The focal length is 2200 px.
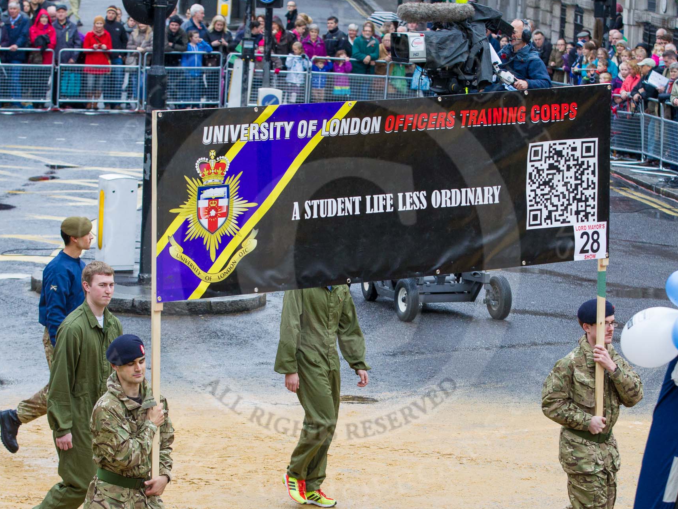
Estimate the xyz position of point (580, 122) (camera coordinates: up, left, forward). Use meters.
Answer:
(0.76, -1.39, 12.68)

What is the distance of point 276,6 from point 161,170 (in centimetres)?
3303

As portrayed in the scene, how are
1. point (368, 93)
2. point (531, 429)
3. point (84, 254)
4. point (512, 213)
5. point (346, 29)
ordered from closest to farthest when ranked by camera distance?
point (512, 213) → point (531, 429) → point (84, 254) → point (368, 93) → point (346, 29)

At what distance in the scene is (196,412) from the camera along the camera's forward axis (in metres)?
17.3

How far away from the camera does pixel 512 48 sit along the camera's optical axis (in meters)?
26.8

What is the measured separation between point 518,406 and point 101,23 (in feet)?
99.2

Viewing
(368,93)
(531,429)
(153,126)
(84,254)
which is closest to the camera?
(153,126)

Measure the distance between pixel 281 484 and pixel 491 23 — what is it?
27.7 feet

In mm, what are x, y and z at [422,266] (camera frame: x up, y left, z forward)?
(-66, -469, 12369)

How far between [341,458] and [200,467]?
1268 mm

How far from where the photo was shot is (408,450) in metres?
16.0

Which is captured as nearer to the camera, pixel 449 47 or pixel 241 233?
pixel 241 233

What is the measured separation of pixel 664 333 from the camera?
9958 mm

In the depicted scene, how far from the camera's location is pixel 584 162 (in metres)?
12.8

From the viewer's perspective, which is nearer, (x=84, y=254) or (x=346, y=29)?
(x=84, y=254)

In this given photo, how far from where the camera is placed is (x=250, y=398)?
18.1 meters

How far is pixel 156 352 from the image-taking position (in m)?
11.0

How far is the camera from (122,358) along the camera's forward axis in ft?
34.1

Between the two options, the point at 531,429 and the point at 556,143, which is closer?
the point at 556,143

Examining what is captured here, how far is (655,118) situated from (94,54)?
1333 centimetres

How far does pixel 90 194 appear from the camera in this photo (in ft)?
107

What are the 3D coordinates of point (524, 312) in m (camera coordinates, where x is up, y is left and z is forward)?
(-0.62, -1.99, 23.62)

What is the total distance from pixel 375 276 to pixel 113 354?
2.23 m
